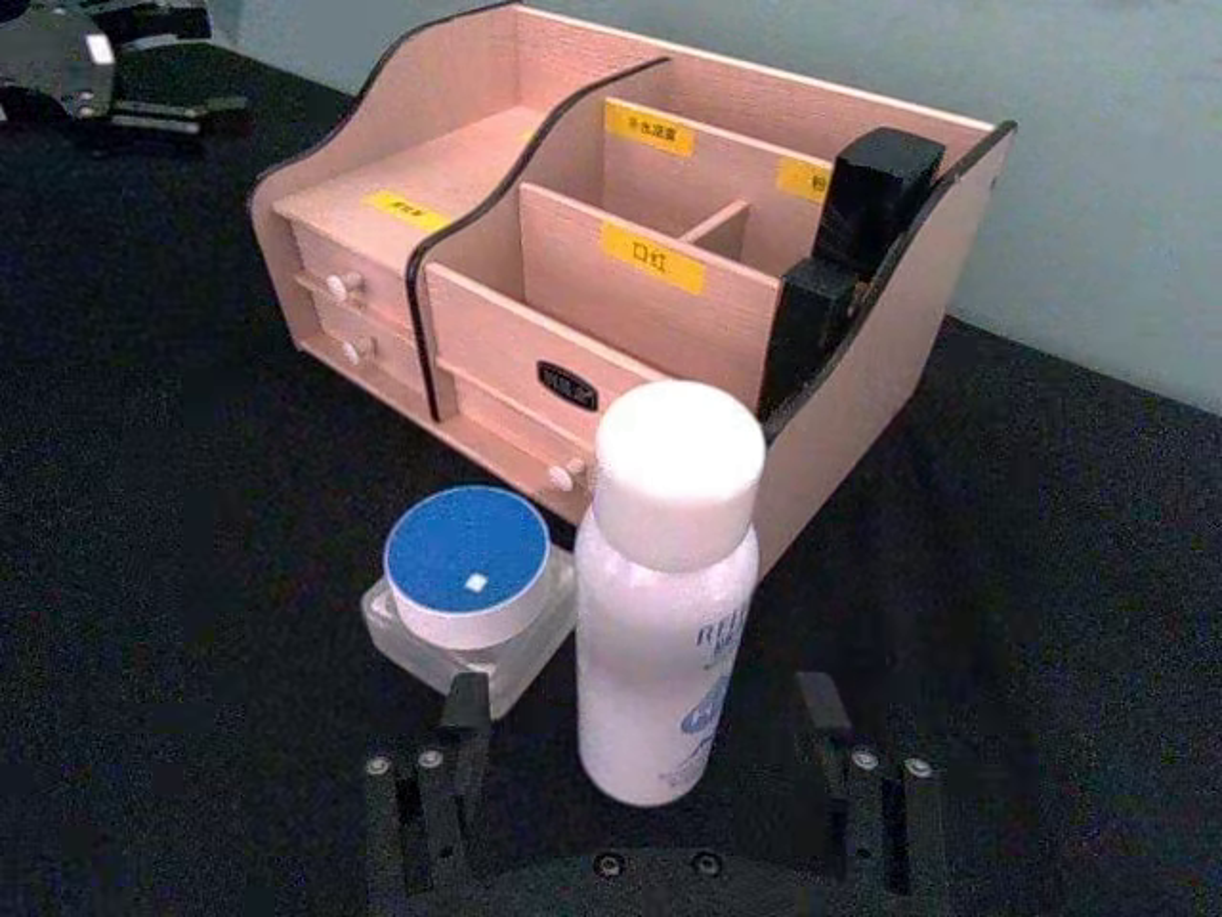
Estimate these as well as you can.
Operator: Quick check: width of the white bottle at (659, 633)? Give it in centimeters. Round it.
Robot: About 4 cm
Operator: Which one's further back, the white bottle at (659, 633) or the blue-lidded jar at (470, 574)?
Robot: The blue-lidded jar
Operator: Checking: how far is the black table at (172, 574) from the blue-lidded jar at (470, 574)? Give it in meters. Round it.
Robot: About 0.15 m
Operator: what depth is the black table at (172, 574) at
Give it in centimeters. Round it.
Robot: About 30 cm
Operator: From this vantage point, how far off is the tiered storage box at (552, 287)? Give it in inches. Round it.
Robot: About 14 in
